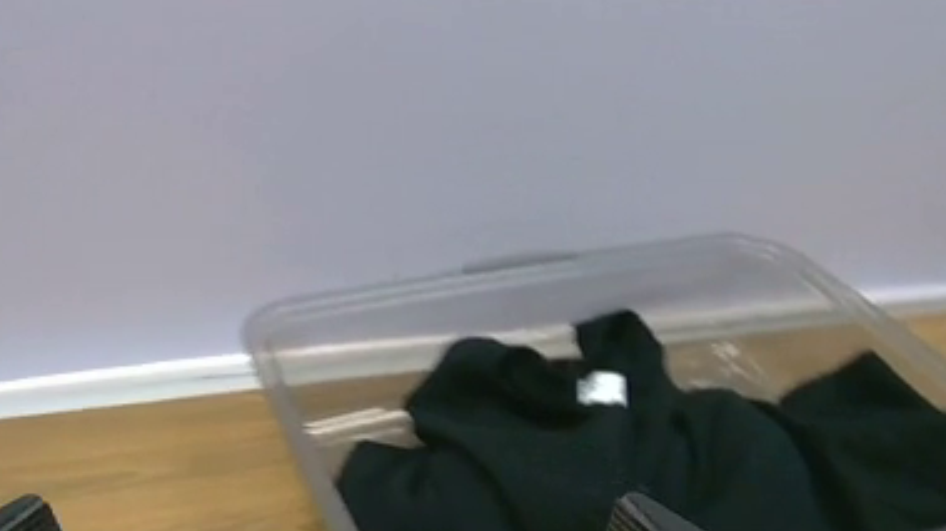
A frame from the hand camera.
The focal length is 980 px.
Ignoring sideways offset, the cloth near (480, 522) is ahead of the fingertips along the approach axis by 7.8 in.
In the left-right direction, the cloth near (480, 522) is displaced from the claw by 2.6 in right.
